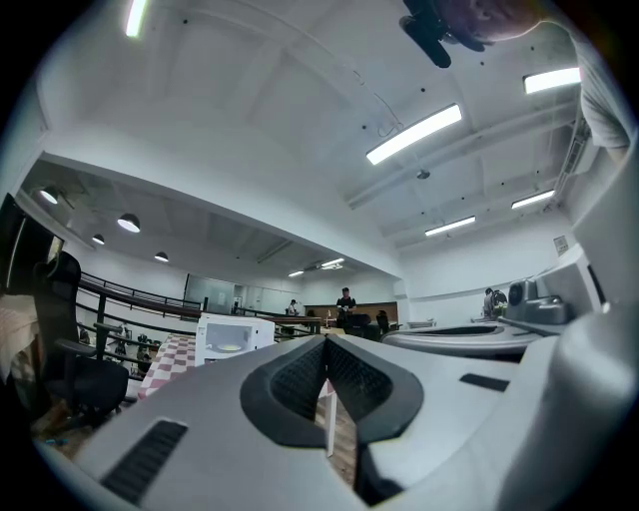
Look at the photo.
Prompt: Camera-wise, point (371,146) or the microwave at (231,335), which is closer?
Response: The microwave at (231,335)

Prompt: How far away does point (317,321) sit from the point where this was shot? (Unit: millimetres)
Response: Approximately 2138 mm

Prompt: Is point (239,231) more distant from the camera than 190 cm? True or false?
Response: True

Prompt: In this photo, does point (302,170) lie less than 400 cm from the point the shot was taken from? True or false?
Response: True

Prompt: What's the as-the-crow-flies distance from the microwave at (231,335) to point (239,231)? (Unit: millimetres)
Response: Approximately 4536 mm

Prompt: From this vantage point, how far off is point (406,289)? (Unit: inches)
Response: Approximately 179.9 in

